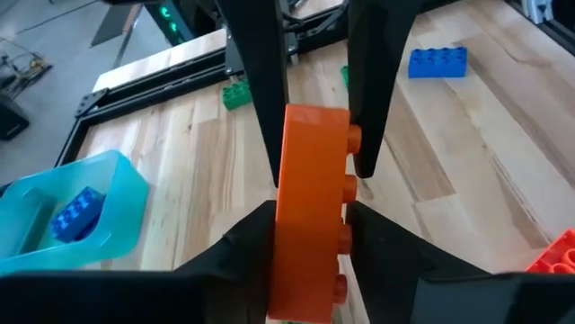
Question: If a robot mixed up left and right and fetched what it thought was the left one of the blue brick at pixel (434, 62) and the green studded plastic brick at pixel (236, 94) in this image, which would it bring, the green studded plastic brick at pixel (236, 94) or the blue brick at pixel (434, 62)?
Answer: the blue brick

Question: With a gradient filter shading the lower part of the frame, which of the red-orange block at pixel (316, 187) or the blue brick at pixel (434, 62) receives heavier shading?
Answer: the red-orange block

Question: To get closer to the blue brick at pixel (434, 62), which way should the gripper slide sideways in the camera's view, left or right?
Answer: right

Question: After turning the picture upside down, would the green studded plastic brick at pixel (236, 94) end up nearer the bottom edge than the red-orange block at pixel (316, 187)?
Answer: yes

